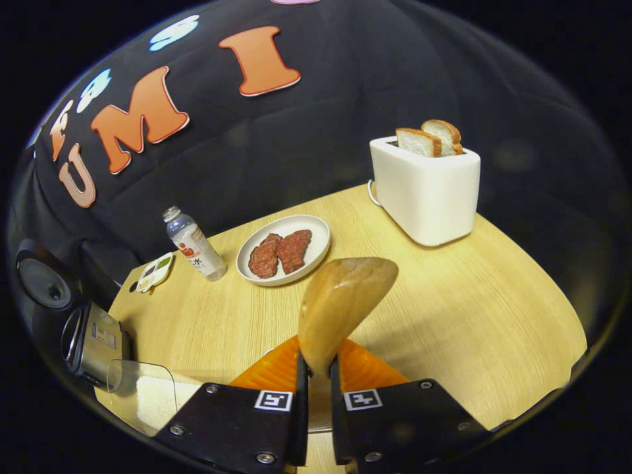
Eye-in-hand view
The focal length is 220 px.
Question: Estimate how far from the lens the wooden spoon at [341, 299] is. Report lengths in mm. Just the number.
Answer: 79

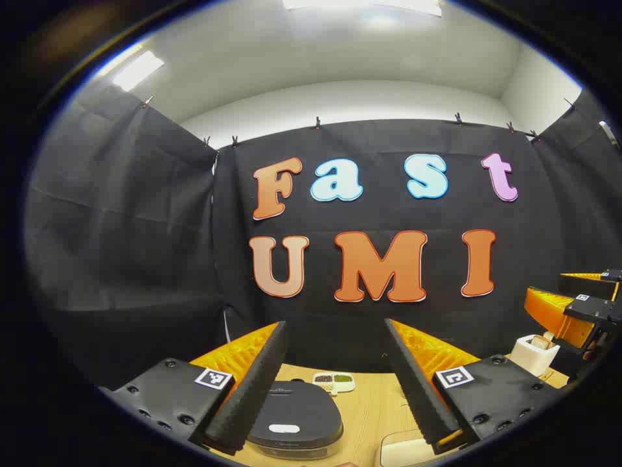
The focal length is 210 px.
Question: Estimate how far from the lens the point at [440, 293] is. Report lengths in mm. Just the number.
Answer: 618

